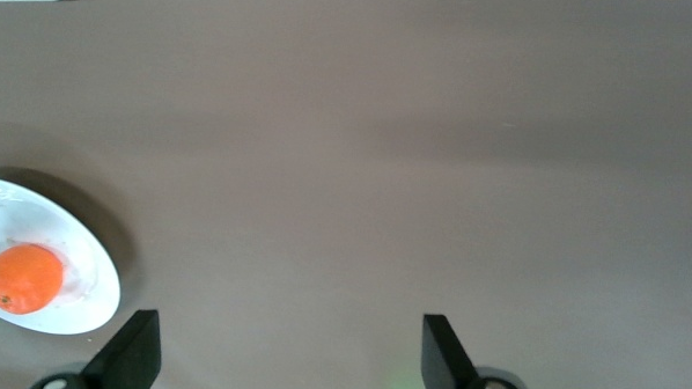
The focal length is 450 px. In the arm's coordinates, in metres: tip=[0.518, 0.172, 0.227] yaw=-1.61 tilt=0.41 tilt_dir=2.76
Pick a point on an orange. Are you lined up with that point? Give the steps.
Orange: pixel (23, 279)
Spot straight below the gripper: (349, 99)
Offset right in the image ≈ -0.324 m
Offset up in the image ≈ -0.190 m
Image right, in the arm's axes = (cos(yaw), sin(yaw)) = (cos(-1.61), sin(-1.61)) = (-0.039, -0.999)
Image up, in the arm's axes = (-sin(yaw), cos(yaw)) = (0.999, -0.039)
Move = offset right × image right + offset up × image up = -0.324 × (-0.039, -0.999) + (-0.190) × (0.999, -0.039) = (-0.177, 0.331) m
Target = tip + move = (0.518, 0.172) + (-0.177, 0.331) = (0.341, 0.503) m
Distance to move = √((-0.177)² + 0.331²) = 0.375 m
Lined up (within 0.02 m)? 0.375 ≥ 0.02, so no
